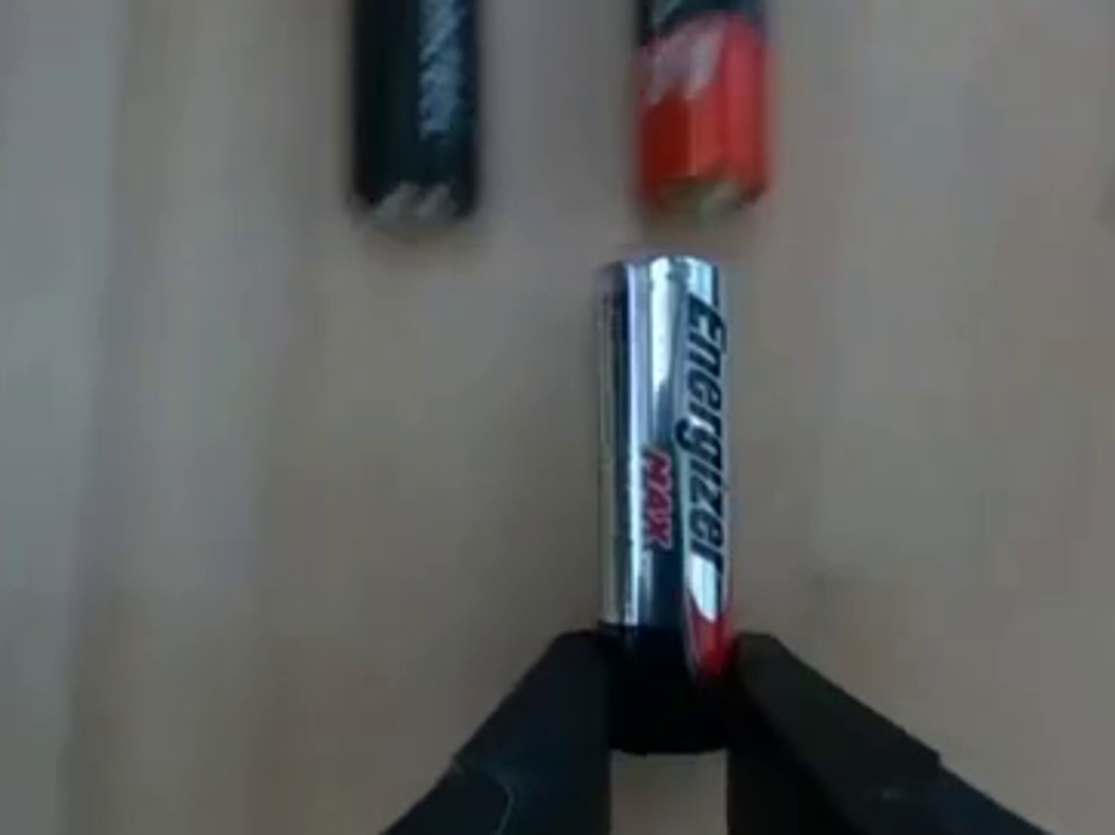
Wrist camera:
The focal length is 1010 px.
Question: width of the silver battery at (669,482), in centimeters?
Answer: approximately 1.1 centimeters

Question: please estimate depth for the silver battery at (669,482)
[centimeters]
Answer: approximately 9.0 centimeters

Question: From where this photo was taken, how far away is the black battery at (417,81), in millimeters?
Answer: approximately 89 millimeters

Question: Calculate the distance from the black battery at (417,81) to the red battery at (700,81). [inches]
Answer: approximately 1.0 inches

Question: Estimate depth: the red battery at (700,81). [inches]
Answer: approximately 3.6 inches

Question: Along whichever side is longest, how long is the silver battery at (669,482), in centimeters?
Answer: approximately 3.4 centimeters

